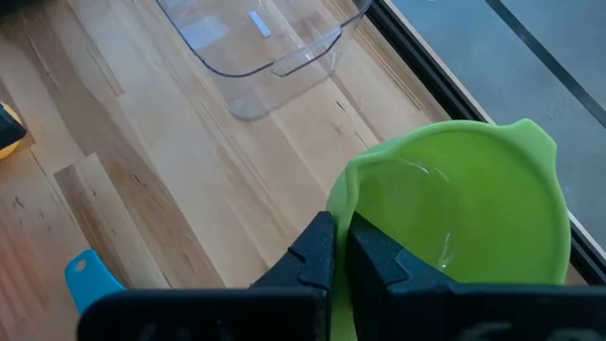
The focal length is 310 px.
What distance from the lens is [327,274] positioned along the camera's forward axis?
0.063m

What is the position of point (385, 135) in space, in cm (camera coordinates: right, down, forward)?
(8.9, -4.2, 35.7)

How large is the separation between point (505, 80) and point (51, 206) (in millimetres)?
1701

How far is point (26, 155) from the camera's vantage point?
31.1cm

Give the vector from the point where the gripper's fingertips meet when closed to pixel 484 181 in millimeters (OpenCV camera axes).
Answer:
(63, -14, 19)

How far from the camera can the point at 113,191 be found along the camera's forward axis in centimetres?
31.0

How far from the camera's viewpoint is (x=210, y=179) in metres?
0.324

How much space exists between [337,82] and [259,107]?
0.323 feet

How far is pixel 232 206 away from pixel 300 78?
170 millimetres

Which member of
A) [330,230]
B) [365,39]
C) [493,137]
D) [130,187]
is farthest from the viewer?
[365,39]

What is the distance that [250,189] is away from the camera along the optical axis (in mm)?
325

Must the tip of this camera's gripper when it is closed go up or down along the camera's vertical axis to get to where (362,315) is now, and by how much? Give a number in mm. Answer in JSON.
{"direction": "down", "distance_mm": 18}

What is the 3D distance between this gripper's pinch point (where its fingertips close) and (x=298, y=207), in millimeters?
217

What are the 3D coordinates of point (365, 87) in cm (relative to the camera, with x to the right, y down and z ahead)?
(6.7, -10.2, 37.2)

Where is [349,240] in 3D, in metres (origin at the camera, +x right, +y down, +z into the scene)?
(0.011, 0.019, 0.087)

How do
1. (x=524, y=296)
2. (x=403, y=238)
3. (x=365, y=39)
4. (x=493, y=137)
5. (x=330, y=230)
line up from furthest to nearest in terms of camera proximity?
1. (x=365, y=39)
2. (x=403, y=238)
3. (x=493, y=137)
4. (x=330, y=230)
5. (x=524, y=296)

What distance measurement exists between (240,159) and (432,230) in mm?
237

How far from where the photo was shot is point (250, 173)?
1.081 ft

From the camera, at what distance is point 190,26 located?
14.63 inches

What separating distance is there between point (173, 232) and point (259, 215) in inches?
3.42

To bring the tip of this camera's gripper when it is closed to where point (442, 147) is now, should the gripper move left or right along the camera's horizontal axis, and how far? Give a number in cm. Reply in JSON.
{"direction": "right", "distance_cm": 4.4}

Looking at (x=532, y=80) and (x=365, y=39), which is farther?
(x=532, y=80)

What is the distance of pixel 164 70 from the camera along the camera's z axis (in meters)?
0.353

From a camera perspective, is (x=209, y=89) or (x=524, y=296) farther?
(x=209, y=89)

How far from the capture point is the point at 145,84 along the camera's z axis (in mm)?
346

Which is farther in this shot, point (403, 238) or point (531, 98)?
point (531, 98)

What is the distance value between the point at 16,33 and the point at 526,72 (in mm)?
1802
